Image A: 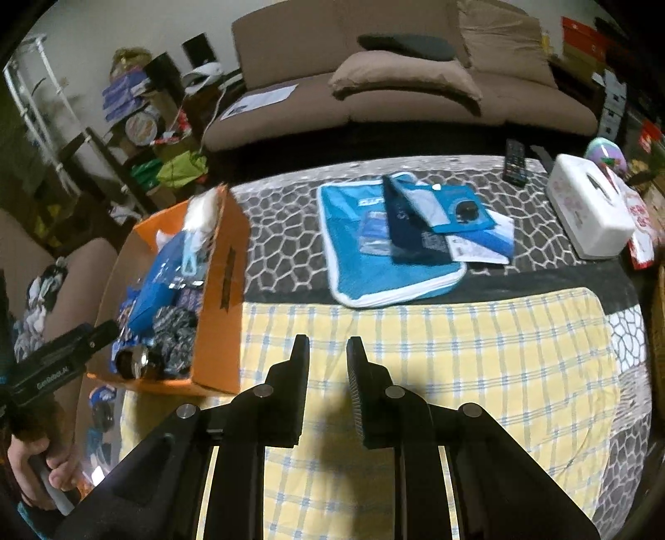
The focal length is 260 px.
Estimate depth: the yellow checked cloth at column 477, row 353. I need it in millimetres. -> Seen from the camera, the yellow checked cloth at column 477, row 353 lies at a depth of 241 millimetres.
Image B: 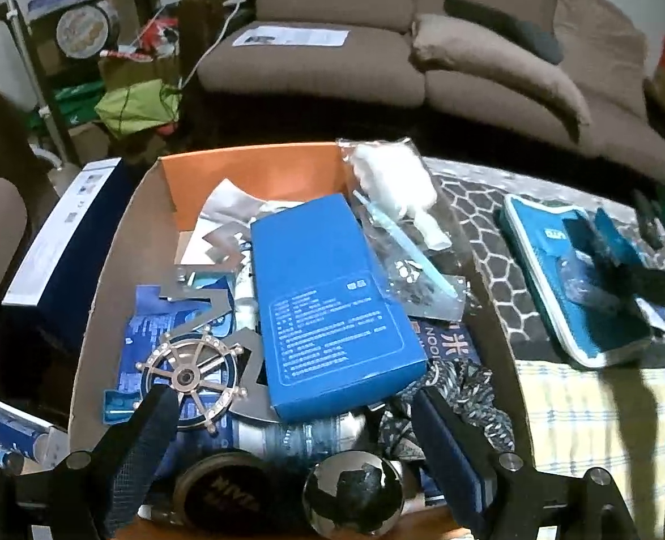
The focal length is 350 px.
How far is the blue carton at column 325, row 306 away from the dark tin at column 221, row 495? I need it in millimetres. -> The dark tin at column 221, row 495 lies at a distance from the blue carton at column 325, row 306 of about 116 millimetres.
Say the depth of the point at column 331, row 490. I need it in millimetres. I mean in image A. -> The range from the camera to the point at column 331, row 490 is 197 millimetres.
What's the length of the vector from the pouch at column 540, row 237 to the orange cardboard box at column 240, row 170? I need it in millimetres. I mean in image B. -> distance from the pouch at column 540, row 237 to the orange cardboard box at column 240, row 170 is roughly 335 millimetres
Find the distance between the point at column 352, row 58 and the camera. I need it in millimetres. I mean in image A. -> The depth of the point at column 352, row 58 is 738 millimetres.
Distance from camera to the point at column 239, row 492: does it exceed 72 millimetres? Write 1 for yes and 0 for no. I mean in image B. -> 1
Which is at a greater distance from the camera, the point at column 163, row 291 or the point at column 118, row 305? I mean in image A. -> Of the point at column 163, row 291 and the point at column 118, row 305, the more remote from the camera is the point at column 118, row 305.
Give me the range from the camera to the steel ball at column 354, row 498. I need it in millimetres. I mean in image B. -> The z-distance from the camera to the steel ball at column 354, row 498 is 128 millimetres.
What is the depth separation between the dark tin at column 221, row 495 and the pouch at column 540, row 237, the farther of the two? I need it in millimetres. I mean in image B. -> Along the optical axis, the pouch at column 540, row 237 is offset behind the dark tin at column 221, row 495 by 213 millimetres.
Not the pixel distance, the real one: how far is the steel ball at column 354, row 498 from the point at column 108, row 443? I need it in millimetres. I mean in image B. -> A straight line from the steel ball at column 354, row 498 to the point at column 108, row 443 would be 106 millimetres long.
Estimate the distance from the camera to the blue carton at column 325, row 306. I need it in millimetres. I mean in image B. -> Relative to the camera, the blue carton at column 325, row 306 sits at a depth of 185 millimetres.
